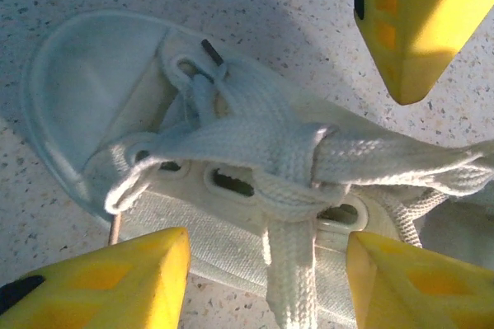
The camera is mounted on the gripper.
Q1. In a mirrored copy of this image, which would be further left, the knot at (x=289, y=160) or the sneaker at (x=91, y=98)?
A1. The knot.

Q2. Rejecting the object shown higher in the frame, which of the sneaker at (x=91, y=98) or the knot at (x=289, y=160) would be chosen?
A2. The knot.

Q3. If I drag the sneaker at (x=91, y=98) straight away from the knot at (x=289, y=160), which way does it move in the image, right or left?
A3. Left.

